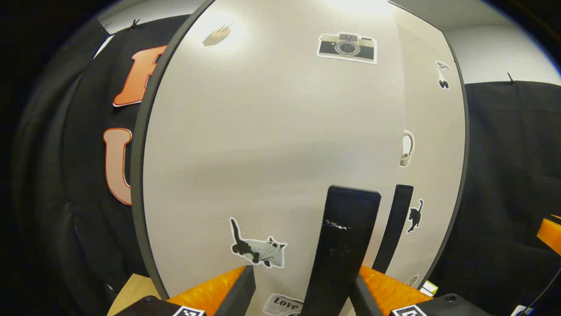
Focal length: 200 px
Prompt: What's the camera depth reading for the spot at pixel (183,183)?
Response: 15.7 centimeters.

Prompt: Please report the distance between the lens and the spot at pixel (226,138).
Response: 15.1 centimeters.

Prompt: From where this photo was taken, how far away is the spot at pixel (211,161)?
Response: 15.3 centimeters.

